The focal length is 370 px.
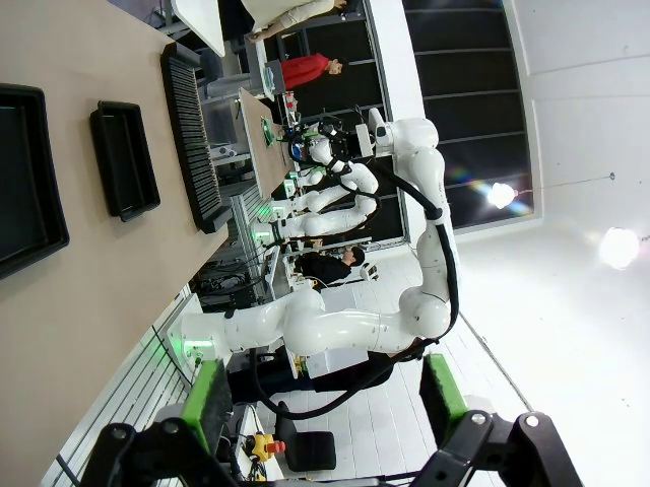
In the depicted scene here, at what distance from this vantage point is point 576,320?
313.2 centimetres

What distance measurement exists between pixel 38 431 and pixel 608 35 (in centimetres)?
496.4

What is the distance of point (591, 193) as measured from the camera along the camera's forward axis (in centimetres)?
388.4

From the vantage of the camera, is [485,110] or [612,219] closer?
[612,219]

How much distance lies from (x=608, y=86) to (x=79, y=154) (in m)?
4.787

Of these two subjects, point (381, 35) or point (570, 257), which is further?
point (381, 35)

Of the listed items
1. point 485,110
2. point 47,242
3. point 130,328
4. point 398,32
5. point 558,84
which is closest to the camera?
point 47,242

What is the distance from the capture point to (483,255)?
194.83 inches

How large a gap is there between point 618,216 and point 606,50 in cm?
200.6

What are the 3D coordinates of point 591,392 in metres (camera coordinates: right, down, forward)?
(2.209, 1.196, 2.307)

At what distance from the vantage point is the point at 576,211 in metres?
4.280

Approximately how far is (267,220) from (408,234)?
3.787 metres

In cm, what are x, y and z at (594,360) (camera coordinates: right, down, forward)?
(243.4, 101.7, 257.6)

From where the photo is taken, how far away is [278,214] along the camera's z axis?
223.1 centimetres

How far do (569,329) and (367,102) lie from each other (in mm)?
3926

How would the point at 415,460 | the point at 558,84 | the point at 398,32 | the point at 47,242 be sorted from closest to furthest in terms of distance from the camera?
the point at 47,242
the point at 415,460
the point at 558,84
the point at 398,32

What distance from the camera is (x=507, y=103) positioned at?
4856 millimetres

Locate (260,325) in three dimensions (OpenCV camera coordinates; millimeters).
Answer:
(-174, 205, 954)

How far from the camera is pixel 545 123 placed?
14.743 ft

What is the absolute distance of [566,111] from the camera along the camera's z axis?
155.90 inches

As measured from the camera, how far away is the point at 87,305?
404 millimetres

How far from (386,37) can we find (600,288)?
14.152 feet

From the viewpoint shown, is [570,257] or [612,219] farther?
[570,257]
